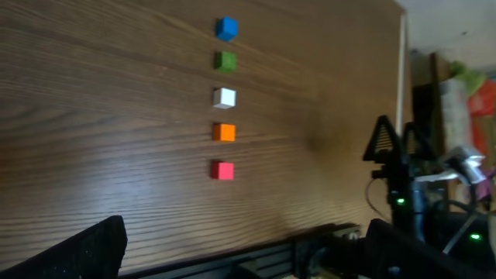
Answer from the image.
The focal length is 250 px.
> Please work out how wide the green cube at pixel (225, 57) is.
Approx. 0.034 metres
> the depth at the orange cube at pixel (225, 130)?
Approx. 0.406 metres
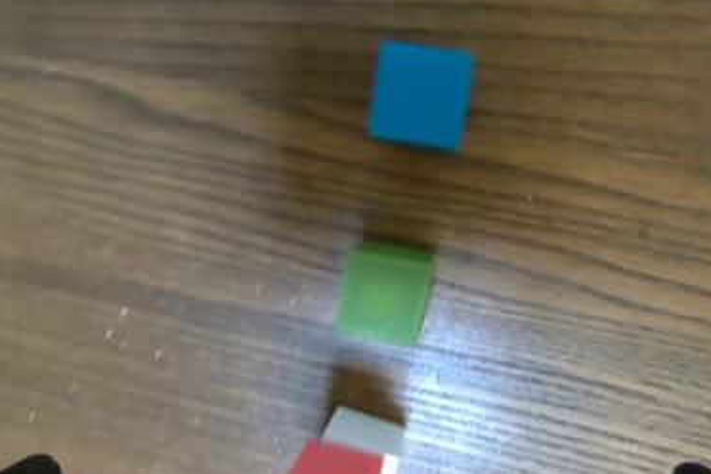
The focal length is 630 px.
> Please work out how wide the small blue cube at pixel (425, 73) is.
Approx. 0.026 metres
> the depth at the small blue cube at pixel (425, 73)?
Approx. 0.175 metres
